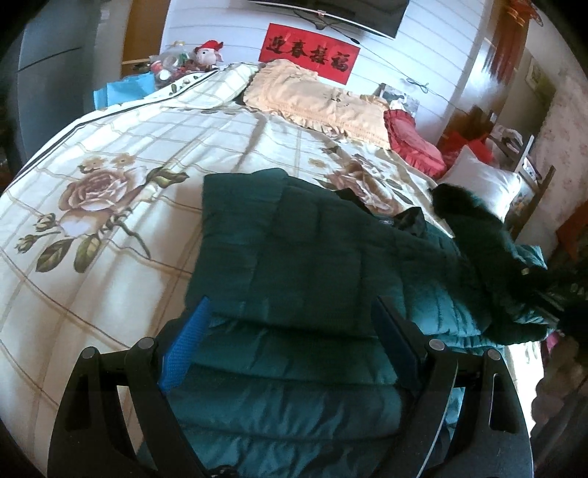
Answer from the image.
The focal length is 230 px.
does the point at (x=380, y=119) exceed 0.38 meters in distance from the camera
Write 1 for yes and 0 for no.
1
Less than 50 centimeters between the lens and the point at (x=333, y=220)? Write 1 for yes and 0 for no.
1
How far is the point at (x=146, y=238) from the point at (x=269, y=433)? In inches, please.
9.1
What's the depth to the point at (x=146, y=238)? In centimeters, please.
22.3
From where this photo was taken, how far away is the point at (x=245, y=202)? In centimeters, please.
22.6
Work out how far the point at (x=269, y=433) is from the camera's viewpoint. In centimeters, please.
11.1
